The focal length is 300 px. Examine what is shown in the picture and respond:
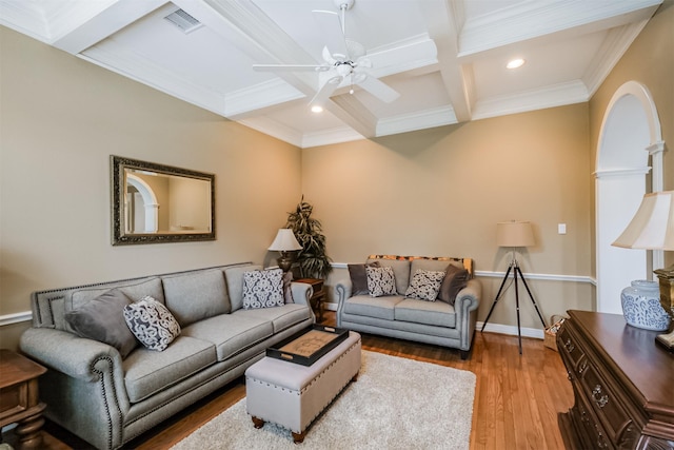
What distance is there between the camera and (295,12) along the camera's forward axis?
2178 mm

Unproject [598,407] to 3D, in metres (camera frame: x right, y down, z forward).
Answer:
(1.21, 0.84, 1.37)

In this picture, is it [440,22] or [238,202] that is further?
[238,202]

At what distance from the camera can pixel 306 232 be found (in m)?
4.87

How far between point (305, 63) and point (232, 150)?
1647mm

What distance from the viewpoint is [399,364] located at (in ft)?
9.84

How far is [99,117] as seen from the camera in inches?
103

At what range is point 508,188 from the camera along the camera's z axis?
151 inches

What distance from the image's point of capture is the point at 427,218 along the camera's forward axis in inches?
170

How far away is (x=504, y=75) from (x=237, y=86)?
2.94 m

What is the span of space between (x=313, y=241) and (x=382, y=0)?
10.8ft

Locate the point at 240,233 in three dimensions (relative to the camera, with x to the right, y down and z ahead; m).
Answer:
(-1.31, 0.11, 4.05)

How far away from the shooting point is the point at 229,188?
387 cm

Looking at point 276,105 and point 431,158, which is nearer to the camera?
point 276,105

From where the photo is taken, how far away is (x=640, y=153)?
9.20ft

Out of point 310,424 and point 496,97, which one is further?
point 496,97

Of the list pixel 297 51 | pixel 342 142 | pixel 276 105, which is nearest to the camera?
pixel 297 51

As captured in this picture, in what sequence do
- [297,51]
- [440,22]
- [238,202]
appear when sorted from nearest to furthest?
[440,22] < [297,51] < [238,202]

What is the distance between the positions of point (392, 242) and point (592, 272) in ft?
7.81

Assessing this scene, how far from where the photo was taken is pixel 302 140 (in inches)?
205

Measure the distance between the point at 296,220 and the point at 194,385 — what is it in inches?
119

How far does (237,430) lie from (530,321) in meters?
3.54

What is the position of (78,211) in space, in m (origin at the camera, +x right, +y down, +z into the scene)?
(-2.15, -0.11, 2.48)
